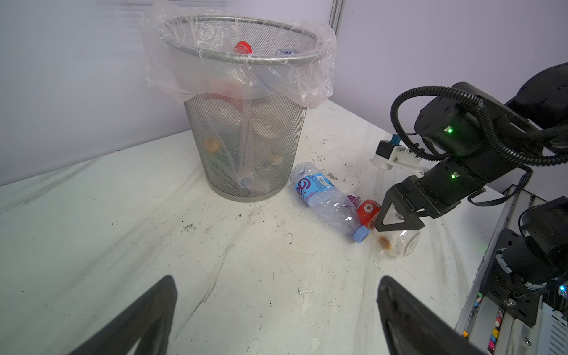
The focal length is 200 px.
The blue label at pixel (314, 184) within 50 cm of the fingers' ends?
Yes

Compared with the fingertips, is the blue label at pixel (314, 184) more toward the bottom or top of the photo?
Top

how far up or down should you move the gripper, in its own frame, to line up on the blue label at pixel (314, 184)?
11.8 cm down

